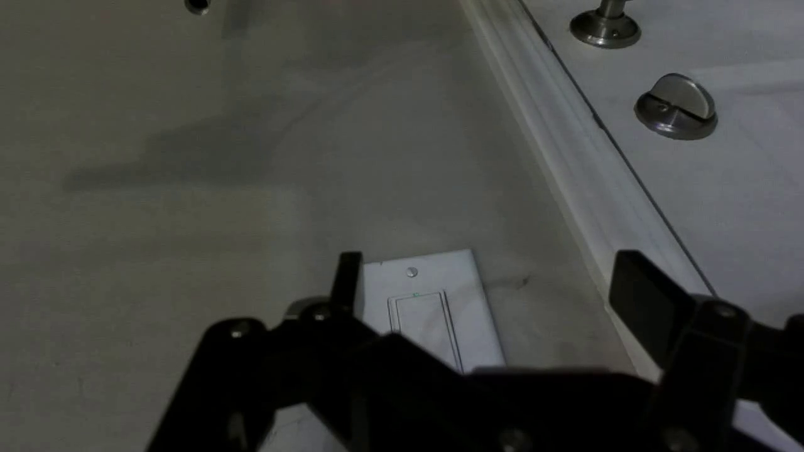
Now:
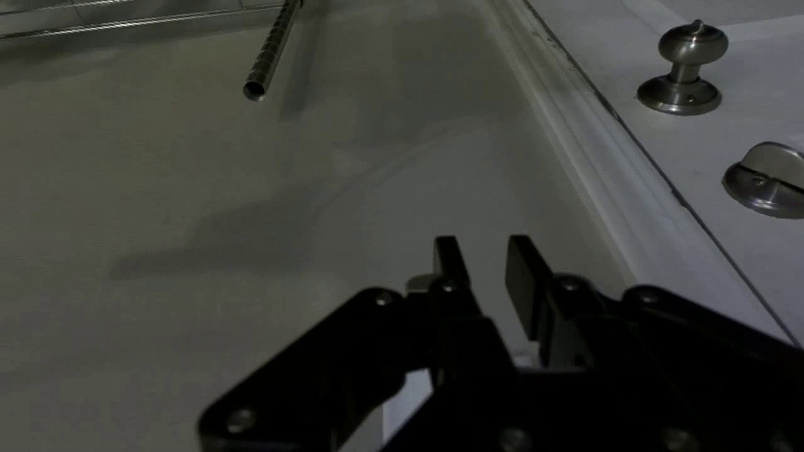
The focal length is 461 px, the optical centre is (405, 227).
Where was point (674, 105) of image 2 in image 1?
[601, 39]
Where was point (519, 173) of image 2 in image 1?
[462, 96]
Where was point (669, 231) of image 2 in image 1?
[588, 148]
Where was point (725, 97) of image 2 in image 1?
[644, 32]
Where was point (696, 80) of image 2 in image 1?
[620, 16]
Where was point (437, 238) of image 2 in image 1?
moved
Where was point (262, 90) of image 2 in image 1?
[205, 3]
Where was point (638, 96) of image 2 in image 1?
[570, 29]
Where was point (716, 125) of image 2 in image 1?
[634, 58]
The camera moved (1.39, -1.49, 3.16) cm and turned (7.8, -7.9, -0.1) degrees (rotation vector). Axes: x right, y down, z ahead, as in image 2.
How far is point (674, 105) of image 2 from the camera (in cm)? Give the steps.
Same point in image 1: (601, 39)
Lens distortion: small
Corrected for the turn = (601, 39) rotated by (-7.8, 7.9, 0.1) degrees = (670, 99)
Parallax in y = 99 - 105 = -6 px, too small to triangulate
Depth ≈ 40.7 cm
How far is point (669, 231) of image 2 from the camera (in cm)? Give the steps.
Same point in image 1: (588, 148)
Lens distortion: small
Corrected for the turn = (588, 148) rotated by (-7.8, 7.9, 0.1) degrees = (663, 209)
Parallax in y = 209 - 231 = -22 px
Pixels from centre = 209 - 227 = -18 px
Depth = (focal length × move down - pixels from centre × move ahead) / parallax = (461 × (-1.49) - (-18) × 3.16) / (-22) = (-686.89 - (-56.88)) / (-22) = -630.01 / (-22) = 28.6 cm
